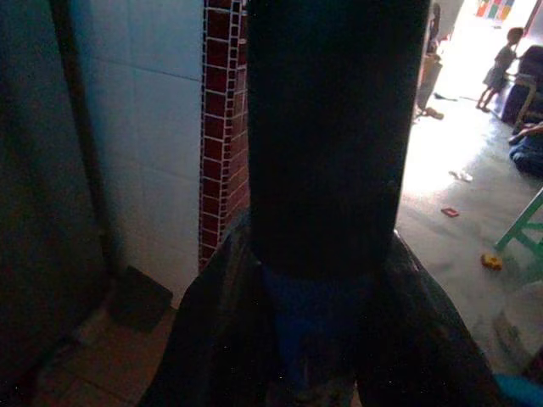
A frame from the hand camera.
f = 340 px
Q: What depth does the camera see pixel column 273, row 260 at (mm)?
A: about 61 mm
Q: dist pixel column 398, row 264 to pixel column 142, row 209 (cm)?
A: about 86.2 cm
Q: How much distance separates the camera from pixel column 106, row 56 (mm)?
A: about 696 mm
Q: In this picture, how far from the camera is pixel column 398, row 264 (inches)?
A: about 2.5 in
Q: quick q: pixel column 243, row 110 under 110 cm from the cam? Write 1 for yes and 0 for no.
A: 1
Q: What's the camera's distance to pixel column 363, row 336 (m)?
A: about 0.067 m
